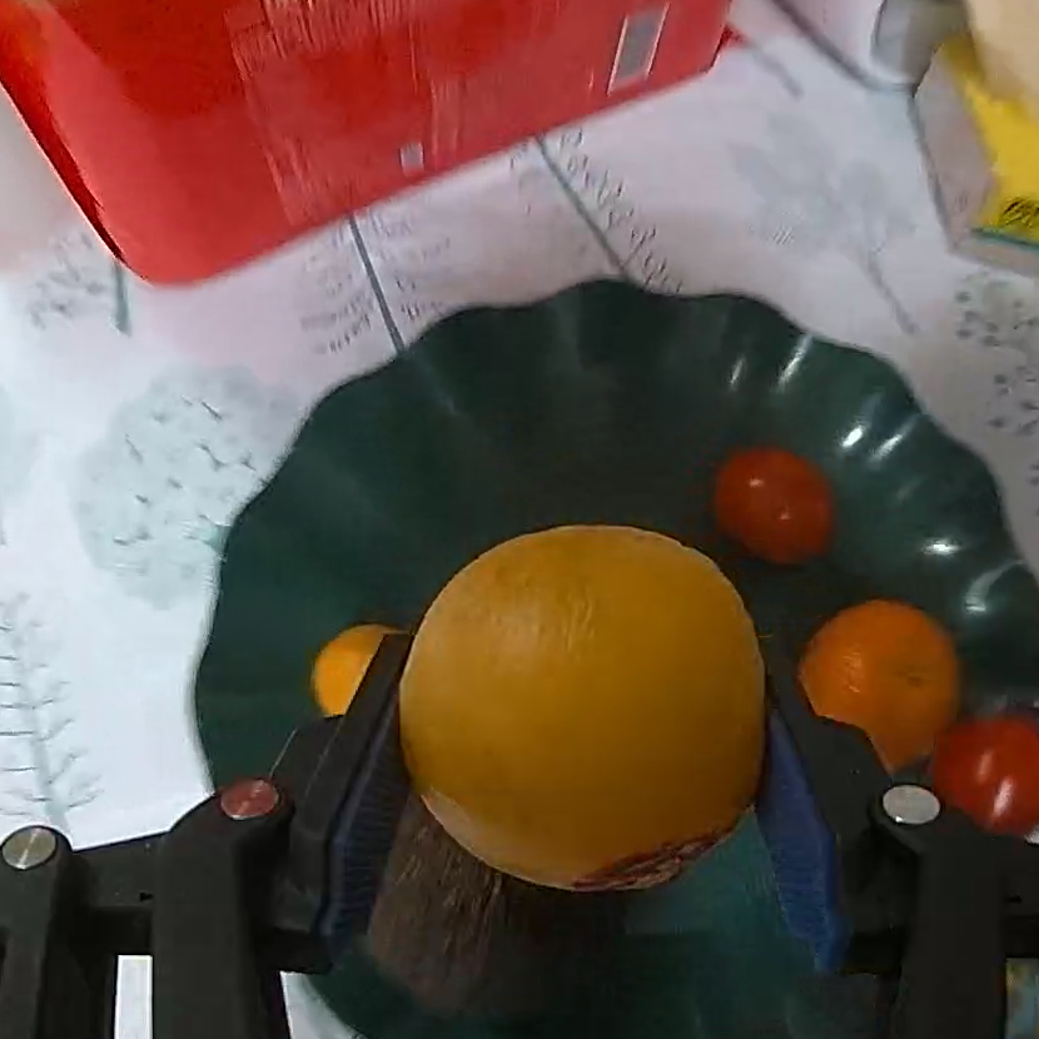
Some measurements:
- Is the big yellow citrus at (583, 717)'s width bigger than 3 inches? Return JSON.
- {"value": false}
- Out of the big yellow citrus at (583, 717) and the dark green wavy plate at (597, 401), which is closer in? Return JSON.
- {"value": "big yellow citrus"}
